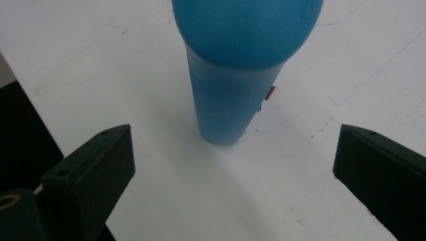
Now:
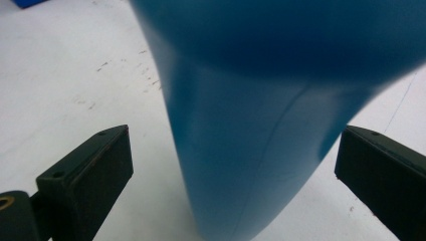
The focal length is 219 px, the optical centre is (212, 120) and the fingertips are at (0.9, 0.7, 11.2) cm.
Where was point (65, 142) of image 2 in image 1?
[106, 60]
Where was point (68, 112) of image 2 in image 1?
[105, 35]
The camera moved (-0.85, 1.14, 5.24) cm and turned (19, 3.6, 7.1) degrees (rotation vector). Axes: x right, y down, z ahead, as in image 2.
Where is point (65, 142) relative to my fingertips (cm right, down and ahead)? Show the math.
In image 1: (106, 60)
Lens distortion: small
Corrected for the turn = (106, 60) rotated by (-19, -3.6, -7.1) degrees = (89, 148)
Shift in x = 89 - 65 = 24 px
Pixels from centre = 89 - 212 = -123 px
Depth = (focal length * move right - pixels from centre * move ahead) / shift = (219 * (-0.85) - (-123) * 5.24) / 24 = (-186.15 - (-644.52)) / 24 = 458.37 / 24 = 19.1 cm
Right of the camera = (x - centre x) * depth / focal length = (65 - 212) * 19.1 / 219 = -12.8 cm
Down from the camera = (y - centre y) * depth / focal length = (142 - 120) * 19.1 / 219 = 1.9 cm
Offset = (right, down, depth) - fingertips = (-12.8, 1.9, 19.1) - (0.9, 0.7, 11.2) = (-13.7, 1.2, 7.9) cm
Would closing now pinch that exact spot? no
